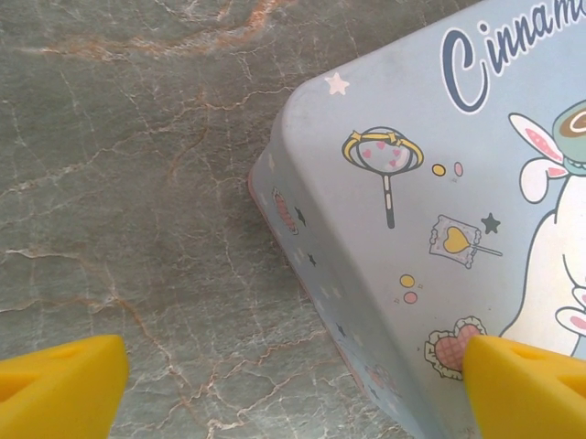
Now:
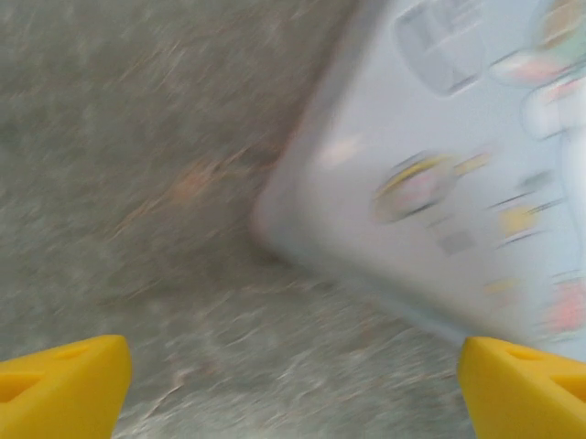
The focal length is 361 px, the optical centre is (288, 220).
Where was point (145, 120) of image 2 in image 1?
hidden
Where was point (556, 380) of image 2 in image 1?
on the gripper
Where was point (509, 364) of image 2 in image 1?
on the gripper
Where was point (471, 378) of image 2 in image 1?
on the gripper
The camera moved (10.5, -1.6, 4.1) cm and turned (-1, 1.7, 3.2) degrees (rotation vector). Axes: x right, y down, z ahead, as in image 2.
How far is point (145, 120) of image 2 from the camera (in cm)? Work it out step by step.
Same point in image 1: hidden, so can't triangulate
Estimated depth ≈ 14.0 cm
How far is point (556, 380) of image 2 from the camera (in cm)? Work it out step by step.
Same point in image 1: it moves with the camera, so can't triangulate
Estimated depth ≈ 7.0 cm
